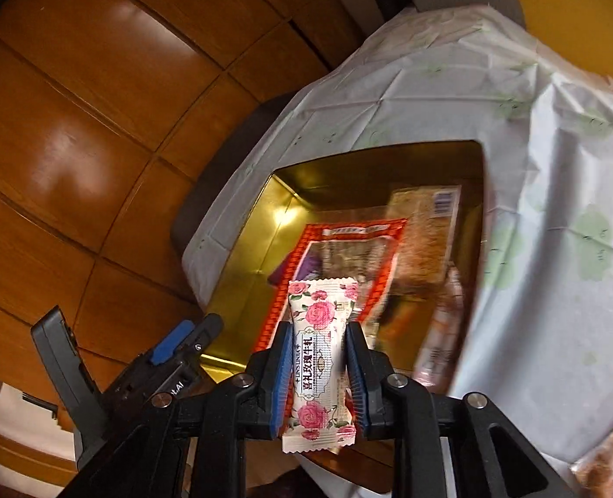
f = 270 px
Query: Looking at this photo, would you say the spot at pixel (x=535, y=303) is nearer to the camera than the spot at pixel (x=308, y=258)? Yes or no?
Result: Yes.
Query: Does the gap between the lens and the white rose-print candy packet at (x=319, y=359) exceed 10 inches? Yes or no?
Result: No.
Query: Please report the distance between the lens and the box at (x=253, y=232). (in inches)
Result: Roughly 14.0 inches.
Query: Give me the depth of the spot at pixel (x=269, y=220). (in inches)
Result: Somewhere near 14.6 inches.
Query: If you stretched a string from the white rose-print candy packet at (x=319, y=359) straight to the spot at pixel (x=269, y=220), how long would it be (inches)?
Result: 11.2 inches or so.
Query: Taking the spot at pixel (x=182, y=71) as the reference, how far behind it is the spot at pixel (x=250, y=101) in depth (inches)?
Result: 7.5 inches, approximately.
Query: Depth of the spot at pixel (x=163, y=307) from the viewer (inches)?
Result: Depth: 35.7 inches.
